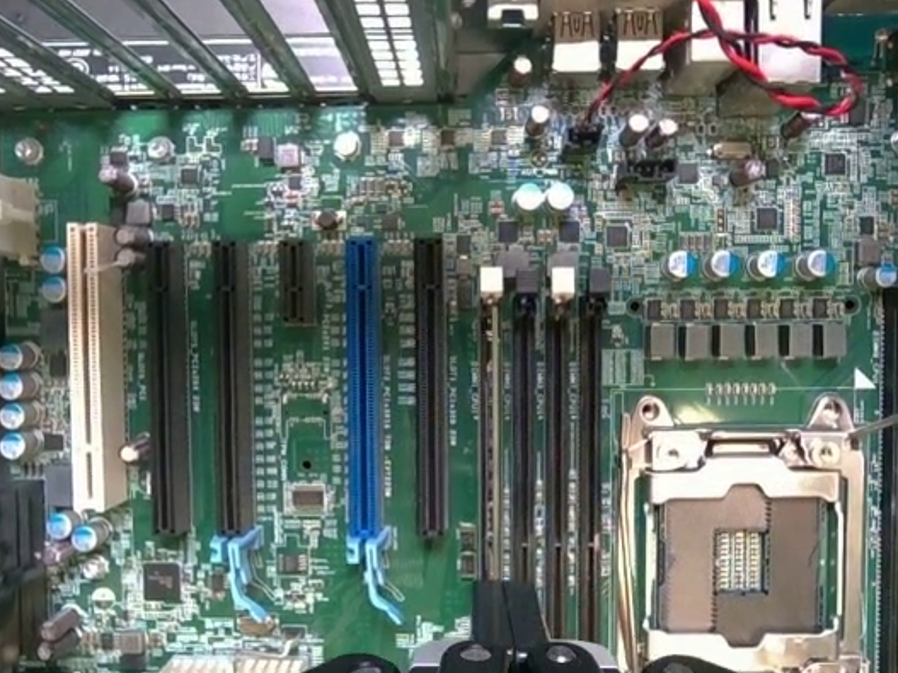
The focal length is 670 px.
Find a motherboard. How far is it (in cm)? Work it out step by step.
Location: (374, 358)
Endpoints: (17, 420), (882, 390)
Apparent size = √((882 − 17)² + (420 − 390)²) = 866 px
Actual size ≈ 26.8 cm
Depth = focal length × actual size / apparent size = 670 × 26.8 / 866 = 20.7 cm
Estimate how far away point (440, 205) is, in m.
0.209
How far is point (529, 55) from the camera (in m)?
0.204
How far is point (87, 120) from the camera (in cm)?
20.9
